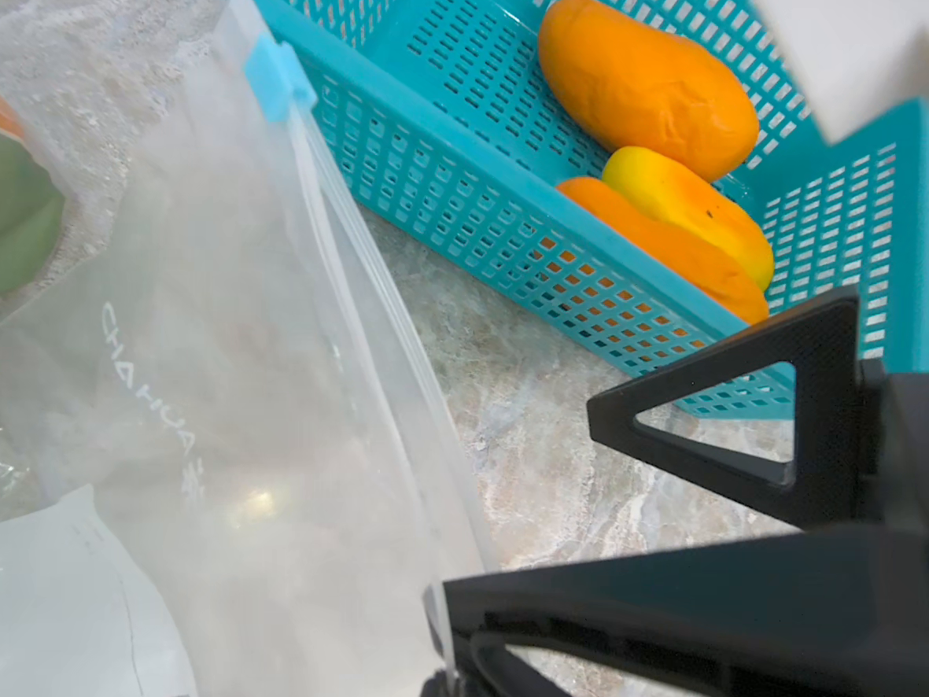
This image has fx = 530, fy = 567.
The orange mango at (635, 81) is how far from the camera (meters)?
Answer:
0.323 m
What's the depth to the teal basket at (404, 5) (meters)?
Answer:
0.331 m
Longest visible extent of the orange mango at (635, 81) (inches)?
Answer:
5.9 in
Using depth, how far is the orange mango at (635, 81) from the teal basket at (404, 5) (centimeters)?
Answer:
15.1 cm
